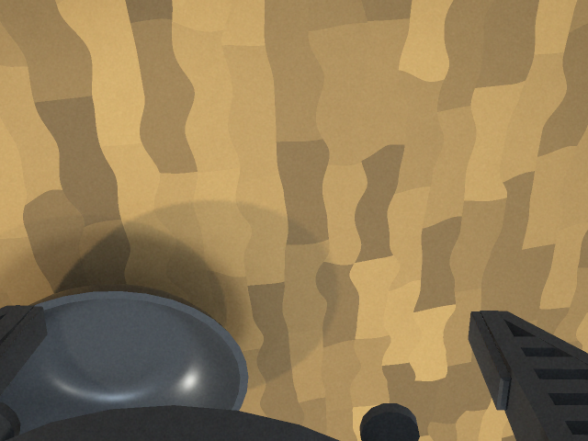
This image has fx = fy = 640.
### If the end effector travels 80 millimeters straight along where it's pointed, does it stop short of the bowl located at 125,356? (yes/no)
yes

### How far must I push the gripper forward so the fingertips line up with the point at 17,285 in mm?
~96 millimeters

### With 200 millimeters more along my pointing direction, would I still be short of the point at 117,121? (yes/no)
no

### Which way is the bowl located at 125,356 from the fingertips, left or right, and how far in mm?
left 63 millimeters

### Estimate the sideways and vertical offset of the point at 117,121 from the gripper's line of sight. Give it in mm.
left 50 millimeters, up 18 millimeters

